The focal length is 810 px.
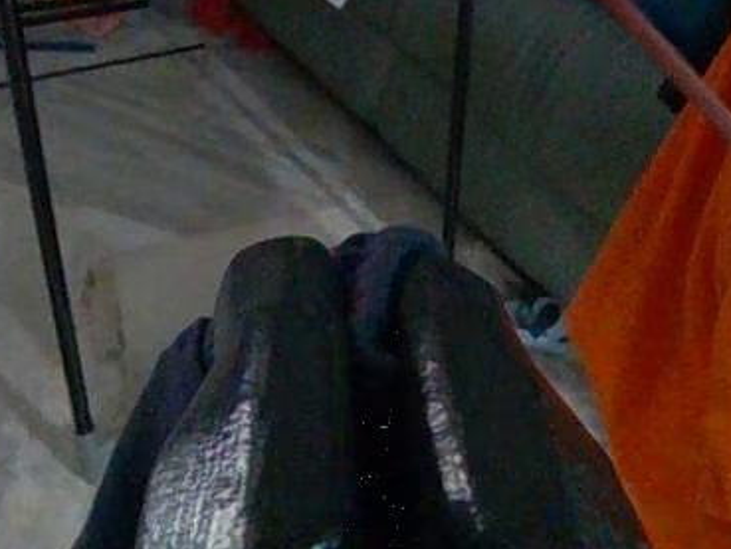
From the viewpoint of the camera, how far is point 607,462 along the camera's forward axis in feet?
0.234

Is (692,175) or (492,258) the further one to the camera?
(492,258)

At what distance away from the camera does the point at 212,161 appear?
3.816 feet

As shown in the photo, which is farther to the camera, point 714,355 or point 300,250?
point 714,355

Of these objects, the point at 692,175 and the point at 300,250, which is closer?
the point at 300,250

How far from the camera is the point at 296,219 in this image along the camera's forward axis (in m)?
1.134

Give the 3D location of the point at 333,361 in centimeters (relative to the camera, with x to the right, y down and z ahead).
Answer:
(-0.3, 0.7, 7.0)

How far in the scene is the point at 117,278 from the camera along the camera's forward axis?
974 millimetres

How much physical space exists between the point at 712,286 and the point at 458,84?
49.5 cm

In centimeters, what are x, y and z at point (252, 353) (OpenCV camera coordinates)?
(-1.0, 0.7, 6.8)

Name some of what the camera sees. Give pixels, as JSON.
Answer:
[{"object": "grey sofa", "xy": [452, 58]}]

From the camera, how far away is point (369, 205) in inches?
47.20

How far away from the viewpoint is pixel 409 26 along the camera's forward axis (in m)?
1.074

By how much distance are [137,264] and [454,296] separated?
0.968 metres

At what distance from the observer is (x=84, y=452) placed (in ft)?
2.672

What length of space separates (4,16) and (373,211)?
677mm

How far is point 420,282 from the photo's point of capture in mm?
80

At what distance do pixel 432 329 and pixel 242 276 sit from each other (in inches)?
0.91
